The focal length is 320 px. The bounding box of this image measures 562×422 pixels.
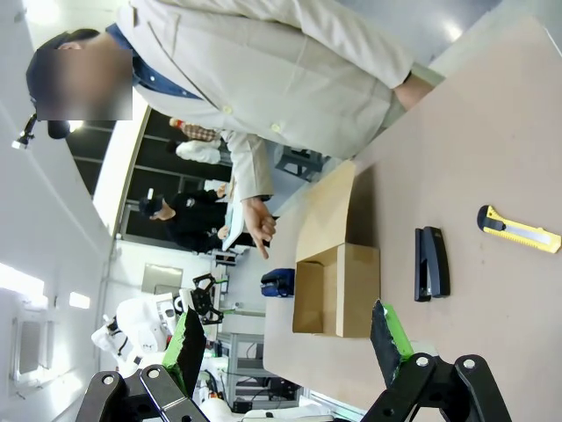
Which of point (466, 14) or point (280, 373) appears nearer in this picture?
point (280, 373)

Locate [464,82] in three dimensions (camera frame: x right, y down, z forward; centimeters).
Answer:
(31.5, -23.4, 45.5)

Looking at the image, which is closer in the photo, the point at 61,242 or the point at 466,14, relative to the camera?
the point at 466,14

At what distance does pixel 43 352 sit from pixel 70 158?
6.664 feet

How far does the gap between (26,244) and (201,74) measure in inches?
99.70

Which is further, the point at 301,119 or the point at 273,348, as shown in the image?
the point at 273,348

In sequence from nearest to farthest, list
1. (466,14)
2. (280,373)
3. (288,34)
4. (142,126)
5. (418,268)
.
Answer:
1. (418,268)
2. (288,34)
3. (280,373)
4. (466,14)
5. (142,126)

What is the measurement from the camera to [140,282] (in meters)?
5.45

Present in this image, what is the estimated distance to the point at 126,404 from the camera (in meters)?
0.10

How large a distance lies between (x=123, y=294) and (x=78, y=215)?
233.0 centimetres

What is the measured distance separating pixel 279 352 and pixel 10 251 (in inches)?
87.94

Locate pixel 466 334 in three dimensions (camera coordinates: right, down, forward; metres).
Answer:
(0.270, 0.169, 0.391)

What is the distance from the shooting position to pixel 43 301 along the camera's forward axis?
2.44m

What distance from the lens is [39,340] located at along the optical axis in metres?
2.29

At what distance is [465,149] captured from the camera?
1.471 feet

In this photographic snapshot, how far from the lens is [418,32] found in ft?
5.47

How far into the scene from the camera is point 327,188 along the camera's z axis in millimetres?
761

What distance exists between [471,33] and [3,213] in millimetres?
3150

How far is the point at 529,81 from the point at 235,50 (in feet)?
1.72

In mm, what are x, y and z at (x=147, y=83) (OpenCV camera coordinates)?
(-322, -327, 686)

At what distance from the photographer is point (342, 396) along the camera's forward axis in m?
0.65

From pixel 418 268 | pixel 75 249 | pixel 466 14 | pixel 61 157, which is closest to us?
pixel 418 268

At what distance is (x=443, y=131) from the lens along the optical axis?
500 millimetres
